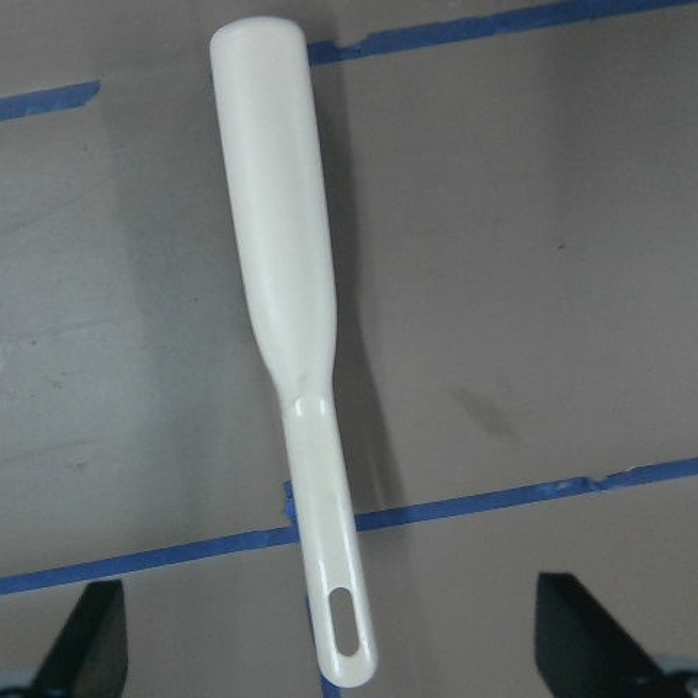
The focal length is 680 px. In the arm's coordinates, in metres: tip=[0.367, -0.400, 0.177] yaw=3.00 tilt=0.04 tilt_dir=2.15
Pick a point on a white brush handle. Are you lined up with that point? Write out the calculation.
White brush handle: pixel (261, 51)
Spot straight below the gripper: (298, 454)
Offset right in the image ≈ -0.011 m
Offset up in the image ≈ 0.155 m
Image right, in the arm's axes = (cos(yaw), sin(yaw)) = (cos(3.00), sin(3.00)) = (-0.990, 0.141)
Image up, in the arm's axes = (-sin(yaw), cos(yaw)) = (-0.141, -0.990)
Move = offset right × image right + offset up × image up = -0.011 × (-0.990, 0.141) + 0.155 × (-0.141, -0.990) = (-0.011, -0.155) m
Goal = tip + move = (0.367, -0.400) + (-0.011, -0.155) = (0.356, -0.555) m
Distance to move = √((-0.011)² + (-0.155)²) = 0.155 m
Lined up (within 0.02 m)? 0.155 ≥ 0.02, so no
